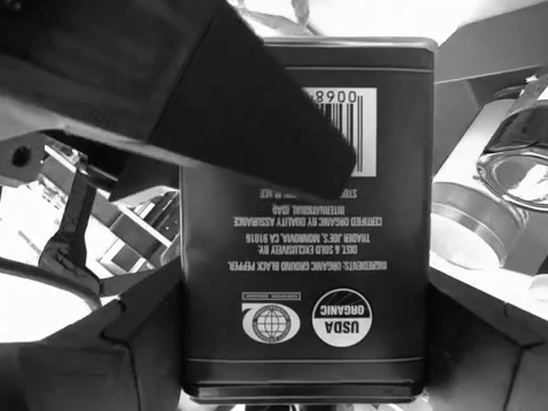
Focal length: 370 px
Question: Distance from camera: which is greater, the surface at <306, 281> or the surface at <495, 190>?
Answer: the surface at <495, 190>

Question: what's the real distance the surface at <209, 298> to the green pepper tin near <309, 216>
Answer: 28 mm

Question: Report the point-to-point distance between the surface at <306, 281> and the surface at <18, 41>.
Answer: 65 mm

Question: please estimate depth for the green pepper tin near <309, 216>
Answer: 80 mm

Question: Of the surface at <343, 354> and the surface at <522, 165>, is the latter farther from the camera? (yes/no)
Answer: yes

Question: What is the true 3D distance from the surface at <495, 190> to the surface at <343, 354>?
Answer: 131 mm

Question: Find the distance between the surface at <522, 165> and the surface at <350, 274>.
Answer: 113 mm

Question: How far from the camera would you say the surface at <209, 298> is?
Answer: 81 mm

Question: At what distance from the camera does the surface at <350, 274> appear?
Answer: 81 mm

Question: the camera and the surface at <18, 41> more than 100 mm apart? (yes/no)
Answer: no

